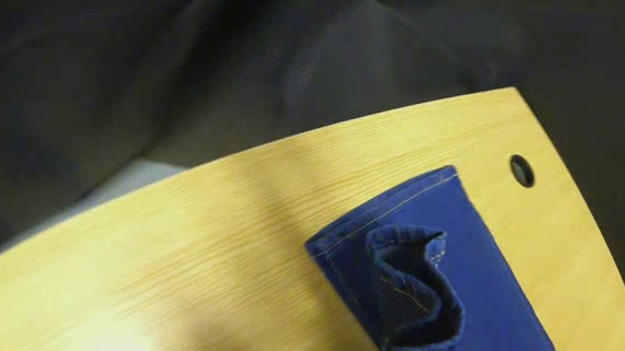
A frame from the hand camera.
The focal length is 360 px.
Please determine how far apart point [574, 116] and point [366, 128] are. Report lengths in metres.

0.392 metres

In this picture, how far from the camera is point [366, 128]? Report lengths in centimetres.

39.0 centimetres

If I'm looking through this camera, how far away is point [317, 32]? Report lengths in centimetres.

74.7 centimetres

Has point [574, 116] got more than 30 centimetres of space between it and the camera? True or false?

true

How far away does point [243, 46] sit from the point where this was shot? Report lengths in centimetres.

81.1 centimetres

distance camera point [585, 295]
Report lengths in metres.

0.400 metres

